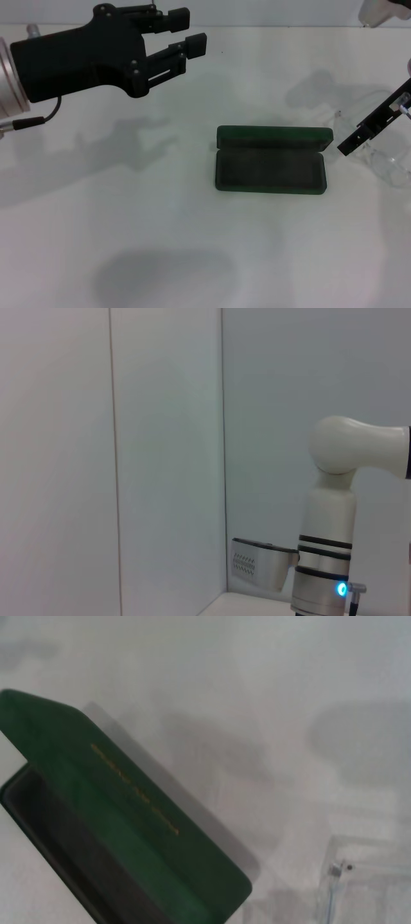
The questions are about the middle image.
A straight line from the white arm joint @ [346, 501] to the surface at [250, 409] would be 43.7 centimeters long.
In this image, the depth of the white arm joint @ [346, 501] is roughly 47.7 centimeters.
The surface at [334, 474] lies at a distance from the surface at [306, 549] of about 9.9 centimeters.
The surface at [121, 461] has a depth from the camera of 59.4 centimeters.
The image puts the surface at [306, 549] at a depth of 47.6 centimeters.
